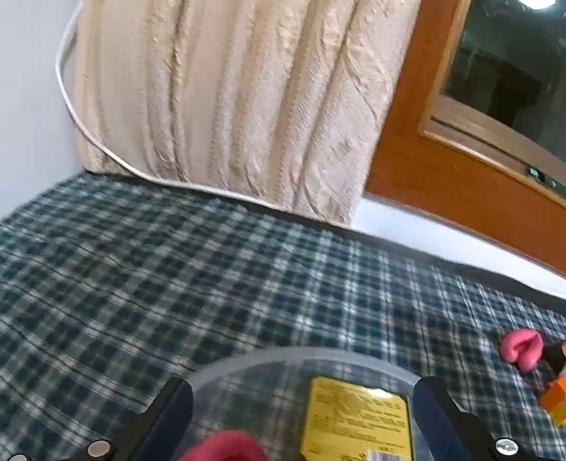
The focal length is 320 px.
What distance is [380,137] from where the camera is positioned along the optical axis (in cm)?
37.0

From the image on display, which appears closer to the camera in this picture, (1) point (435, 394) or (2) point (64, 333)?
(1) point (435, 394)

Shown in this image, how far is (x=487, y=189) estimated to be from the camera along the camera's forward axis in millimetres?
363

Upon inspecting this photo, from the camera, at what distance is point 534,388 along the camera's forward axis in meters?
0.217

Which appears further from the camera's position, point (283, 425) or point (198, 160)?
point (198, 160)

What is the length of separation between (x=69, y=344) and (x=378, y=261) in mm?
321

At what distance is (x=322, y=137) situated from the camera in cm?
36.3

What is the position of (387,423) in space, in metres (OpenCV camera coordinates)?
(0.054, 0.098, 0.139)

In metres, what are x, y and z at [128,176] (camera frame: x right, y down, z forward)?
(-0.223, -0.086, 0.431)

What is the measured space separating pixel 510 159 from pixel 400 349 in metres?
0.363

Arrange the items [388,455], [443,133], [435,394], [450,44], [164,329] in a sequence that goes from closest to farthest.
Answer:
[435,394] → [388,455] → [164,329] → [450,44] → [443,133]

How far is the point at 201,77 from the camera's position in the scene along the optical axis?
33.4cm

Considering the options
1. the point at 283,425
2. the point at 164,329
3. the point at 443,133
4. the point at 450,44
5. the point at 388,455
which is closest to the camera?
the point at 388,455

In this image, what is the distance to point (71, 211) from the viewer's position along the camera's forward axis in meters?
0.327

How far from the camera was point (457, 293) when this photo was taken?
1.114 feet

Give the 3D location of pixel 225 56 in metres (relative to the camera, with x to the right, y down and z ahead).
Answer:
(-0.064, -0.192, 0.316)

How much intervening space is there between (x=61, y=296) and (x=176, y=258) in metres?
0.112

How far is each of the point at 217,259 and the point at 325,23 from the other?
0.269 meters

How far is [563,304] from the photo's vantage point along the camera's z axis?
0.380 meters

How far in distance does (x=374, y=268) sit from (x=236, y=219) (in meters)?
0.167

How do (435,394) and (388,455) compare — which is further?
(388,455)

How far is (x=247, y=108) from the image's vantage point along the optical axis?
34.9 centimetres

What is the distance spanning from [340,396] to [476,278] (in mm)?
332
